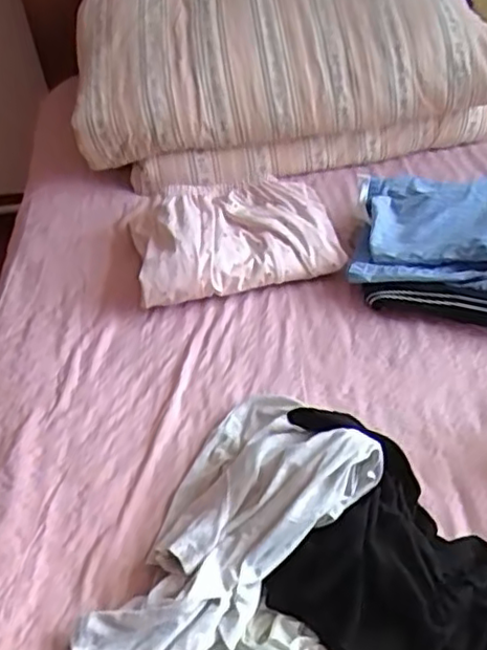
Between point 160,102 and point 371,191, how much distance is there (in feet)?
1.201

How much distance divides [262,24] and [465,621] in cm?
95.7

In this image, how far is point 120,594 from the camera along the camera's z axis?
61.6 centimetres

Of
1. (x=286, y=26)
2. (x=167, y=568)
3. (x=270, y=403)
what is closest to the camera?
(x=167, y=568)

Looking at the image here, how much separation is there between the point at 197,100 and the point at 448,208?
44.1cm

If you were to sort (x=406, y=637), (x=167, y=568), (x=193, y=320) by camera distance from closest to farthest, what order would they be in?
(x=406, y=637), (x=167, y=568), (x=193, y=320)

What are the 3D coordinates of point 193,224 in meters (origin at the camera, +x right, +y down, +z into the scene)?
(-0.070, -0.140, 0.954)

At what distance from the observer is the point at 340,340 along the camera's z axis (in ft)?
2.756

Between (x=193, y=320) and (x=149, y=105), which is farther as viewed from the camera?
(x=149, y=105)

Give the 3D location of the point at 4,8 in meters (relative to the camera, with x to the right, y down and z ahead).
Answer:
(-0.525, -0.696, 1.509)

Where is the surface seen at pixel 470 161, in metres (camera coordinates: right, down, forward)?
(0.405, -0.290, 1.195)

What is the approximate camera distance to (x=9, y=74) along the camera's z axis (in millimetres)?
1569

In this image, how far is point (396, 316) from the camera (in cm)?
85.5

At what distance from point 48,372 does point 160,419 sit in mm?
165

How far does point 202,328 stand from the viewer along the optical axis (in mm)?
880

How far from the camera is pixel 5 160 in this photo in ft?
5.442

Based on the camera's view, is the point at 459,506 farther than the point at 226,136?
No

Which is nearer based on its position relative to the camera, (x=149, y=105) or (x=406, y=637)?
(x=406, y=637)

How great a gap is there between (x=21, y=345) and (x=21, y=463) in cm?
18.5

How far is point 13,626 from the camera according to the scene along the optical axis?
0.607 meters

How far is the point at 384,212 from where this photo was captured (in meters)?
0.923

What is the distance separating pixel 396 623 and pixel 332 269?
48.5cm

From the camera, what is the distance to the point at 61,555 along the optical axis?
0.649 m
